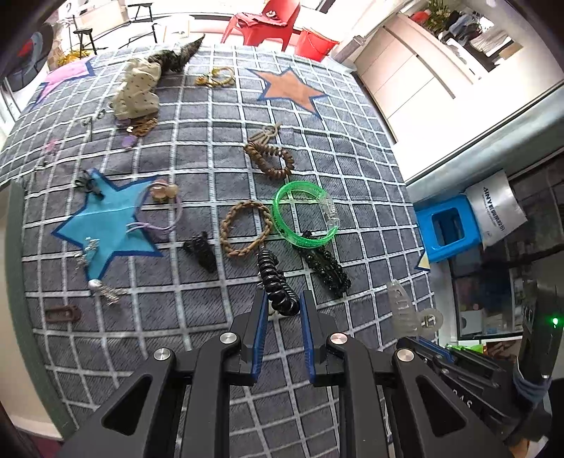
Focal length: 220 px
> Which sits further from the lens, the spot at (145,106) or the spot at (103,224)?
The spot at (145,106)
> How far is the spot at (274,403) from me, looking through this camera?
Around 17.5 cm
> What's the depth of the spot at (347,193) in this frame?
Around 28.2 cm
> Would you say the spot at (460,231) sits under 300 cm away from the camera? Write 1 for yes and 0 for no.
1
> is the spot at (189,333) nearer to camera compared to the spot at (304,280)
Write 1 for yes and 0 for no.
1
